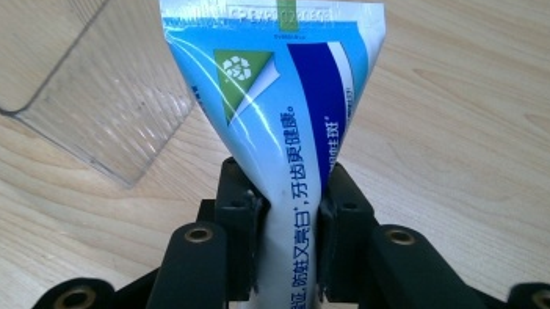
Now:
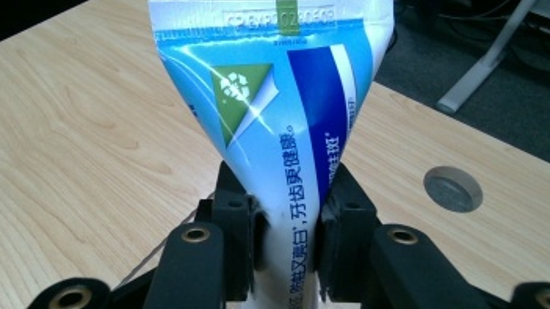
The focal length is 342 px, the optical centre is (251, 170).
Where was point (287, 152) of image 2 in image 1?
moved
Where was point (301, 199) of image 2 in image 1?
moved
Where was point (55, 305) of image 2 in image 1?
on the gripper
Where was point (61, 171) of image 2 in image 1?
out of view
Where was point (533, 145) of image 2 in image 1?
out of view
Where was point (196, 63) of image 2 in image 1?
moved
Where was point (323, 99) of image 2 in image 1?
moved
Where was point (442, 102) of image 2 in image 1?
out of view
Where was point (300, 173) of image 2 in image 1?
moved
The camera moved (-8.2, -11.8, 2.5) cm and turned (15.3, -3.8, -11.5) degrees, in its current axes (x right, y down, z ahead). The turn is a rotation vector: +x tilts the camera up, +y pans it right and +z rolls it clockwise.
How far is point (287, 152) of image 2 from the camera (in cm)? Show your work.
Match in image 1: it moved, so can't triangulate
Depth ≈ 8.0 cm
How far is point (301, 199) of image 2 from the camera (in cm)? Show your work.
Match in image 1: it moved, so can't triangulate
Depth ≈ 8.3 cm
